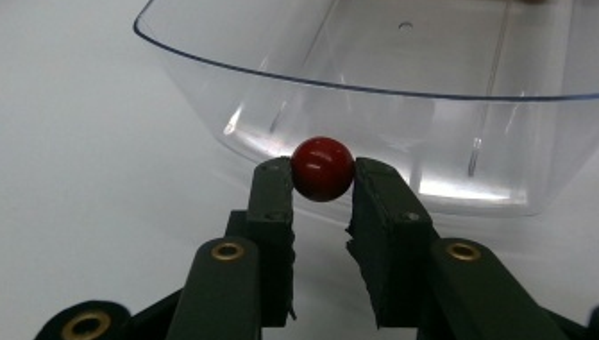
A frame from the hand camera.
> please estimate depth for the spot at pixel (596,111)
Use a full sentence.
Along the camera's viewing axis, the spot at pixel (596,111) is 14.4 cm out.
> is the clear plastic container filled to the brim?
no, it isn't
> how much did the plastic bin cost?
can't tell from the photo
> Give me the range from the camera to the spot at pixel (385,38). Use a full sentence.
Relative to the camera, the spot at pixel (385,38) sits at a depth of 19.1 cm.
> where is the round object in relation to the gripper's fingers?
it's between the tips of the two gripper fingers.
